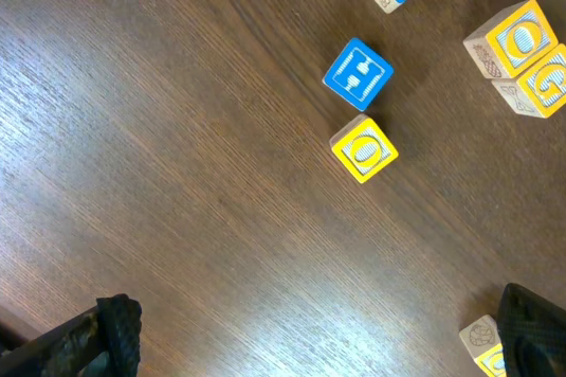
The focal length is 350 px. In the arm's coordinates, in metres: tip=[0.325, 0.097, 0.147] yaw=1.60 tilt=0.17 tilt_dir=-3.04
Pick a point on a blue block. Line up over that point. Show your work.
Blue block: at (361, 72)
Where the gripper would land: (310, 176)
Offset right in the picture ≈ 0.028 m
Offset up in the picture ≈ 0.069 m
Picture right, in the arm's axes = (cos(yaw), sin(yaw)) = (cos(1.60), sin(1.60)) = (-0.029, 1.000)
Picture up, in the arm's axes = (-sin(yaw), cos(yaw)) = (-1.000, -0.029)
Move = offset right × picture right + offset up × picture up = 0.028 × (-0.029, 1.000) + 0.069 × (-1.000, -0.029) = (-0.070, 0.026) m
Goal = tip + move = (0.325, 0.097) + (-0.070, 0.026) = (0.255, 0.123) m
Length of the move = √((-0.070)² + 0.026²) = 0.075 m
Lined up to begin with (within 0.02 m)? 0.075 ≥ 0.02, so no
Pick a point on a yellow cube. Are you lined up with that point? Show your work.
Yellow cube: at (363, 148)
Where the gripper would land: (310, 176)
Offset right in the picture ≈ 0.032 m
Offset up in the picture ≈ 0.026 m
Picture right, in the arm's axes = (cos(yaw), sin(yaw)) = (cos(1.60), sin(1.60)) = (-0.029, 1.000)
Picture up, in the arm's axes = (-sin(yaw), cos(yaw)) = (-1.000, -0.029)
Move = offset right × picture right + offset up × picture up = 0.032 × (-0.029, 1.000) + 0.026 × (-1.000, -0.029) = (-0.027, 0.031) m
Goal = tip + move = (0.325, 0.097) + (-0.027, 0.031) = (0.298, 0.128) m
Length of the move = √((-0.027)² + 0.031²) = 0.041 m
Lined up (within 0.02 m)? 0.041 ≥ 0.02, so no
